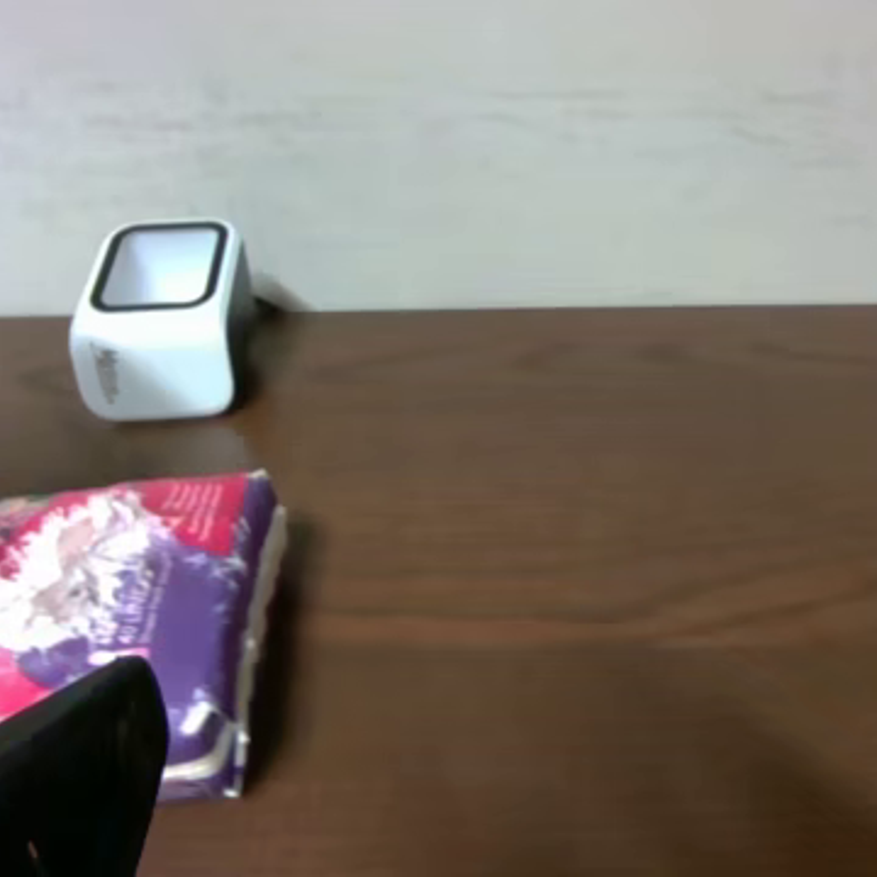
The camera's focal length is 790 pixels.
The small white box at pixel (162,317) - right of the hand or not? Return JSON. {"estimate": false}
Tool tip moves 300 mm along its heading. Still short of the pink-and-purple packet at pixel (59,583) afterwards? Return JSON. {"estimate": false}
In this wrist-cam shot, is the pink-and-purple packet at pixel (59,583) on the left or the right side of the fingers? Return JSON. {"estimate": "left"}
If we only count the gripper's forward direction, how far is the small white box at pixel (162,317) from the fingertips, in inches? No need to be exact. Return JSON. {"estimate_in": 14}
